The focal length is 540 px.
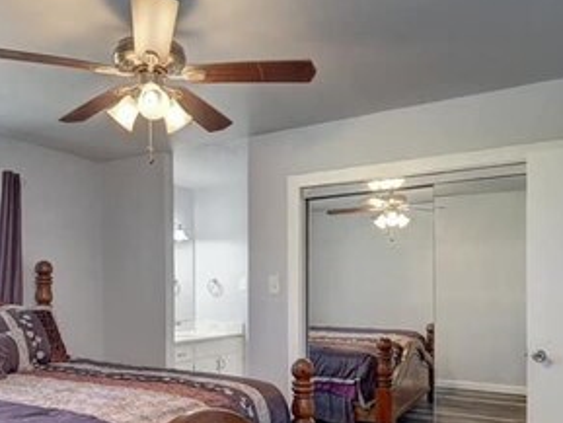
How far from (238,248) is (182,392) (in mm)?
3825

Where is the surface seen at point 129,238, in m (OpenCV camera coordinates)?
(-1.33, 0.25, 4.56)

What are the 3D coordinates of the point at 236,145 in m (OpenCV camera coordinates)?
(-0.39, -0.50, 4.47)

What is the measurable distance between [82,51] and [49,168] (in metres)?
1.94

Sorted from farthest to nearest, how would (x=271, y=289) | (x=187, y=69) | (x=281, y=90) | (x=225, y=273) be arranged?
(x=225, y=273) → (x=271, y=289) → (x=281, y=90) → (x=187, y=69)

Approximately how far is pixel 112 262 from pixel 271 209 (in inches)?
61.9

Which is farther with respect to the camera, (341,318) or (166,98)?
(341,318)

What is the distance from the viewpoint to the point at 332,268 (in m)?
4.41

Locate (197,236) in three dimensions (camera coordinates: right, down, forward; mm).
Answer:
(-1015, 332, 6308)

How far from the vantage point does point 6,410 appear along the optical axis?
1888mm

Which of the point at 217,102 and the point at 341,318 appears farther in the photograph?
the point at 341,318

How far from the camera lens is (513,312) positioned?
13.1 feet

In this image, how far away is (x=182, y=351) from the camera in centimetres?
462

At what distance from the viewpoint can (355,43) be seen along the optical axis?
9.14ft

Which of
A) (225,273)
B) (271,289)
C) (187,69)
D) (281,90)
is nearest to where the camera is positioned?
(187,69)

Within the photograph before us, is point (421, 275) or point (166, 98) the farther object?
point (421, 275)

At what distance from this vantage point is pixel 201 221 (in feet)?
20.7

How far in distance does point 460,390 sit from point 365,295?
1026mm

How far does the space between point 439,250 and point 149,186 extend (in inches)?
93.9

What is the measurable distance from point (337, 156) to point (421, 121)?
1.92 ft

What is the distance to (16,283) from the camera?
369 cm

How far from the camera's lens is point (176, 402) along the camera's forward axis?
6.91 ft

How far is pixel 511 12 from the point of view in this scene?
101 inches
